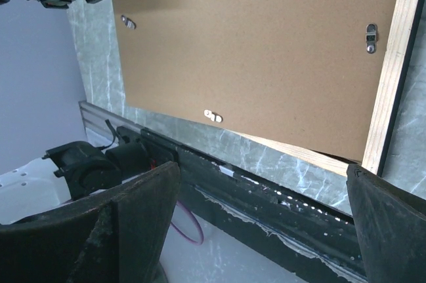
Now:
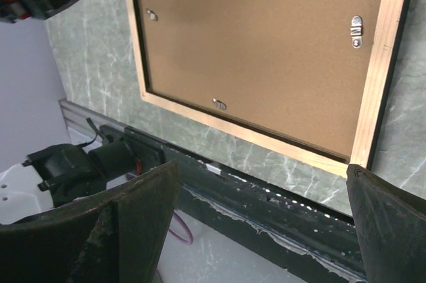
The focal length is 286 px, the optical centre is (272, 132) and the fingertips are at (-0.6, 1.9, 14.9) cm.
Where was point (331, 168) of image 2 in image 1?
[342, 171]
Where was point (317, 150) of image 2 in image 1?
[328, 154]
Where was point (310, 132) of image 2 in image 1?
[321, 138]
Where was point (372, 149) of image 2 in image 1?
[384, 152]
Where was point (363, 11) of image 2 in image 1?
[378, 19]
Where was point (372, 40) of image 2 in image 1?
[385, 47]
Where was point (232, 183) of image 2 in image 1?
[244, 185]
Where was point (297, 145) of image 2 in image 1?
[309, 148]
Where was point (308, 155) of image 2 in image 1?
[321, 158]
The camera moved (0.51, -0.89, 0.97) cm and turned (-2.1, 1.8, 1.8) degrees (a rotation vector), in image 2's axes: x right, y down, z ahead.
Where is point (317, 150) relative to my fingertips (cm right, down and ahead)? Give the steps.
Same point in image 1: (328, 154)
Lens distortion: small
Corrected for the turn = (328, 154) rotated by (2.1, -1.8, -1.8) degrees = (319, 142)
Shift in y = 142 - 150 = -8 px, too small to triangulate
Depth by eye ~ 27.6 cm
Right of the camera = (x - centre x) * depth / focal length = (317 - 272) * 27.6 / 286 = 4.3 cm
Down from the camera = (y - centre y) * depth / focal length = (150 - 132) * 27.6 / 286 = 1.7 cm
From the fingertips = (right, down, depth) - fingertips = (4.3, 1.7, 27.6) - (-0.6, 1.9, 14.9) = (4.9, -0.2, 12.7) cm
Would closing now pinch that exact spot? no
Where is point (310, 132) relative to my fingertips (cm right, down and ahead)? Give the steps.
Same point in image 1: (321, 138)
Lens distortion: small
Corrected for the turn = (321, 138) rotated by (2.1, -1.8, -1.8) degrees = (312, 126)
Shift in y = 126 - 132 = -6 px, too small to triangulate
Depth by eye ~ 27.7 cm
Right of the camera = (x - centre x) * depth / focal length = (310 - 272) * 27.7 / 286 = 3.7 cm
Down from the camera = (y - centre y) * depth / focal length = (132 - 132) * 27.7 / 286 = 0.0 cm
From the fingertips = (right, down, depth) - fingertips = (3.7, 0.0, 27.7) - (-0.6, 1.9, 14.9) = (4.3, -1.9, 12.8) cm
Would closing now pinch that exact spot? no
